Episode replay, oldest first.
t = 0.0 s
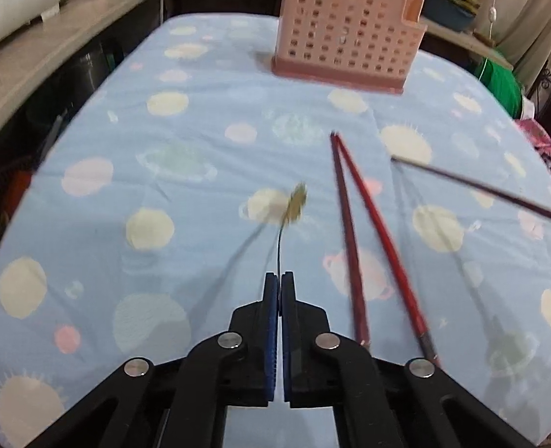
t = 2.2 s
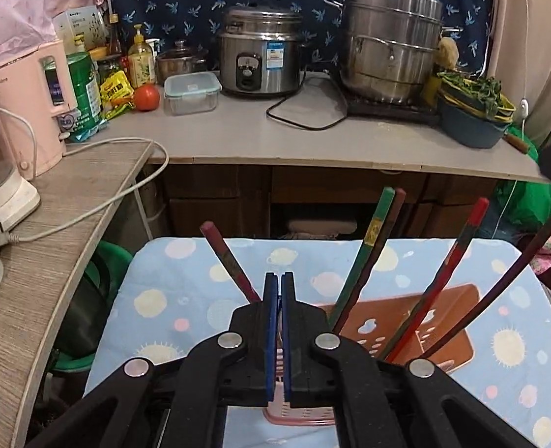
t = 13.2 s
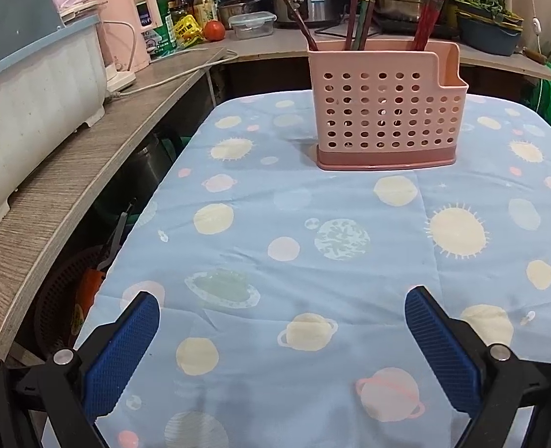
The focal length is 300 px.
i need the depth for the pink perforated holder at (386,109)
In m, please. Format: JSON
{"estimate_m": 0.292}
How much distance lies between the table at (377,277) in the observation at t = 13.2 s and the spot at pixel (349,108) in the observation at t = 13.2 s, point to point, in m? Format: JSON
{"estimate_m": 0.177}
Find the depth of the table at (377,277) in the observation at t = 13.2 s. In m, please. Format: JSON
{"estimate_m": 0.246}
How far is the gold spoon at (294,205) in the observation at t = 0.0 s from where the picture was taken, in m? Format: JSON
{"estimate_m": 0.226}
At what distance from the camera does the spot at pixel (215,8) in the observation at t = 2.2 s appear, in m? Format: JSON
{"estimate_m": 0.835}
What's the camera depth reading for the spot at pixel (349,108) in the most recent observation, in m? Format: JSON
{"estimate_m": 0.300}
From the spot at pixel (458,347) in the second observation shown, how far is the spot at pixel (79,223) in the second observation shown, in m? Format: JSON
{"estimate_m": 0.488}
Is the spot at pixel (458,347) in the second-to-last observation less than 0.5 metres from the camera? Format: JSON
{"estimate": true}
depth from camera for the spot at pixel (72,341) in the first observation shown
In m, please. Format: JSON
{"estimate_m": 0.143}
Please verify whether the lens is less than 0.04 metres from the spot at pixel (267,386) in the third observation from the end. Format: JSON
{"estimate": false}
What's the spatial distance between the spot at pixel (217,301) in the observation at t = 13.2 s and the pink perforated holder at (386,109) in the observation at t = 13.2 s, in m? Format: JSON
{"estimate_m": 0.255}
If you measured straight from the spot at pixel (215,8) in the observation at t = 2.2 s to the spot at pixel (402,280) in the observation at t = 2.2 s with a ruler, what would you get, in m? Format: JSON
{"estimate_m": 1.007}
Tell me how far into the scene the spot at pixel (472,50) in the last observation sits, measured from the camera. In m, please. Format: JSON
{"estimate_m": 0.646}
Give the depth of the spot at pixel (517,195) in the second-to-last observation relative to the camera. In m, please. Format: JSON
{"estimate_m": 0.757}
